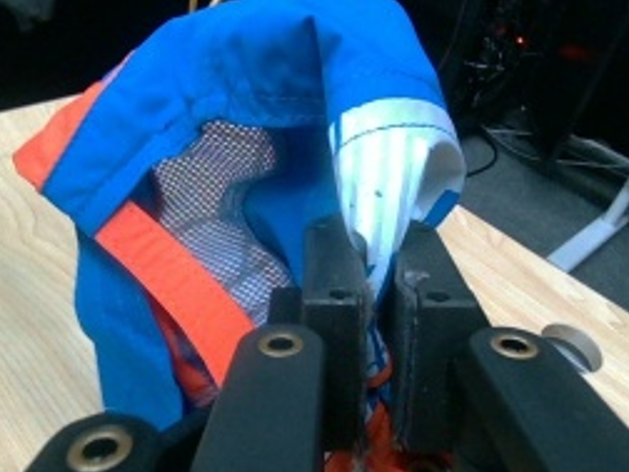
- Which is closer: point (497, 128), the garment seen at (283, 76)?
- The garment seen at (283, 76).
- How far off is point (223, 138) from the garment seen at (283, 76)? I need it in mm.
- About 30 millimeters.
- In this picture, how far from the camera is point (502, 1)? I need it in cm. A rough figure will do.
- About 182 centimeters.
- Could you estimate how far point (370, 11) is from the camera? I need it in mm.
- About 116 millimeters.
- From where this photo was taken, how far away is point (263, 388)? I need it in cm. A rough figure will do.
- About 6 centimeters.
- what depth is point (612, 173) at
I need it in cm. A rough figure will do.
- About 189 centimeters.
